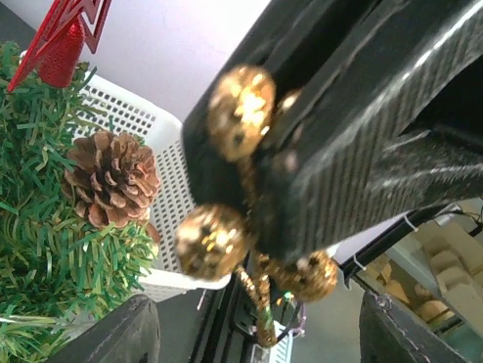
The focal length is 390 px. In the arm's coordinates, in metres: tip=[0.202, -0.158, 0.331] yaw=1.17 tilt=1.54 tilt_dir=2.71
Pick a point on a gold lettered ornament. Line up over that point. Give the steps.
Gold lettered ornament: pixel (211, 237)
Spot straight below the gripper: (262, 316)
Gap right in the image ≈ -0.035 m
Gap up in the image ≈ -0.035 m (as if seen from straight overhead; perspective puts the point's pixel above the landing spot)
Image right, in the arm's axes = (cos(yaw), sin(yaw)) = (cos(1.17), sin(1.17)) = (0.390, 0.921)
Image up, in the arm's axes = (-sin(yaw), cos(yaw)) = (-0.921, 0.390)
Move = gap right × image right + gap up × image up = -0.035 × (0.390, 0.921) + (-0.035) × (-0.921, 0.390) = (0.019, -0.046) m
New position = tip + move = (0.202, -0.158) + (0.019, -0.046) = (0.221, -0.204) m
Length of the move = √(0.019² + (-0.046)²) = 0.050 m
Already lined up (within 0.02 m)? 0.050 ≥ 0.02, so no
